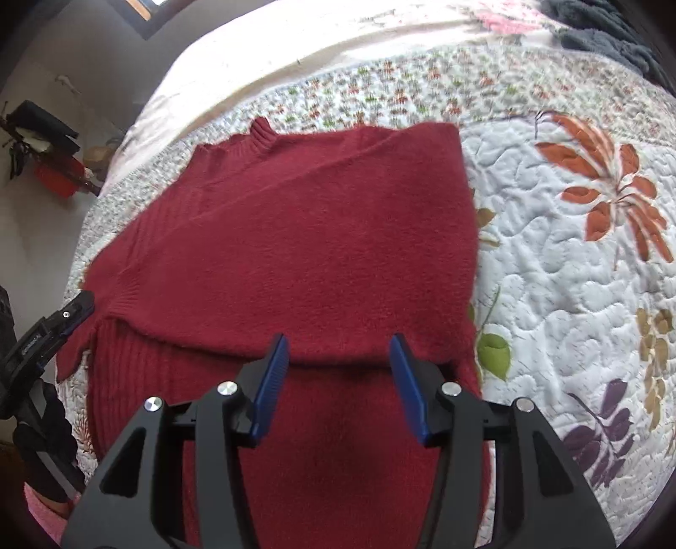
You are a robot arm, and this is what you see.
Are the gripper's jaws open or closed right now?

Open.

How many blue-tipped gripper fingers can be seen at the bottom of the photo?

Two.

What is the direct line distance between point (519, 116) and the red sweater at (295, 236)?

223 millimetres

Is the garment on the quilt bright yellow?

No, it's red.

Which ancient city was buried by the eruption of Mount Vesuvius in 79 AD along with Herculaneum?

Pompeii.

